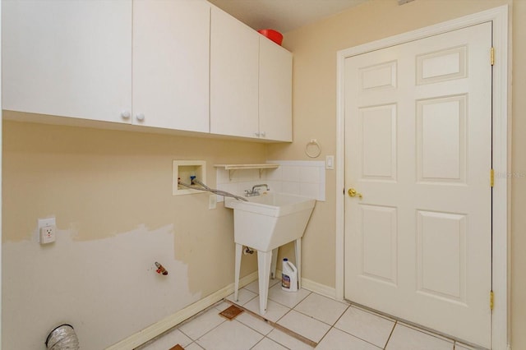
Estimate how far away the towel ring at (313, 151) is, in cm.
227.3
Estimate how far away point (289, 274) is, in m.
2.271
